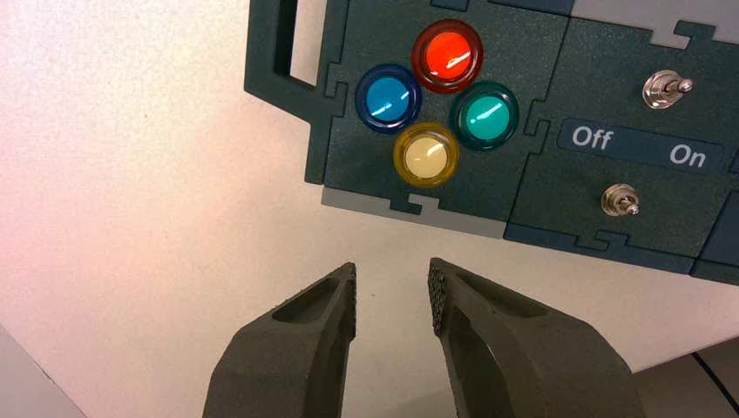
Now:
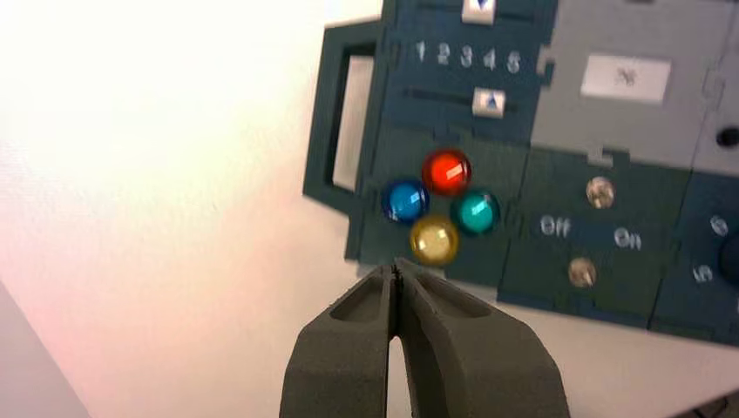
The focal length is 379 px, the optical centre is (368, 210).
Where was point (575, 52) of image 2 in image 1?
out of view
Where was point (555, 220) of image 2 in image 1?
[593, 129]
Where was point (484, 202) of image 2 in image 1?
[497, 101]
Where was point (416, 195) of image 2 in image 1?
[403, 91]
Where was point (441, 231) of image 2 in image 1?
[436, 142]
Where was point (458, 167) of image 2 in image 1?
[465, 50]
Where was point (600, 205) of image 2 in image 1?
[659, 107]
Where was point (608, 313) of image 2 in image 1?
[645, 252]
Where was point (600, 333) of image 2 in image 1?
[612, 270]
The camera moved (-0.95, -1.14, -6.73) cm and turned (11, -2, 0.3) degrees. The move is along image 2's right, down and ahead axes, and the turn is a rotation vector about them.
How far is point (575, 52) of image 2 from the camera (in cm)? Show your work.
Same point in image 1: out of view, so can't triangulate
Estimated depth ≈ 23.2 cm
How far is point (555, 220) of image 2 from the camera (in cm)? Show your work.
Same point in image 1: (593, 129)
Lens distortion: small
With the camera's turn undone = (593, 129) rotated by (-11, 2, -0.3) degrees = (606, 201)
Shift in x = 606 − 555 = 51 px
Pixels from centre = 606 − 368 = 238 px
Depth = (focal length × move right − pixels from centre × move ahead) ÷ shift = (379 × (-0.95) − 238 × (-6.73)) ÷ 51 = (-360.05 − (-1601.74)) ÷ 51 = 1241.69 ÷ 51 = 24.3 cm
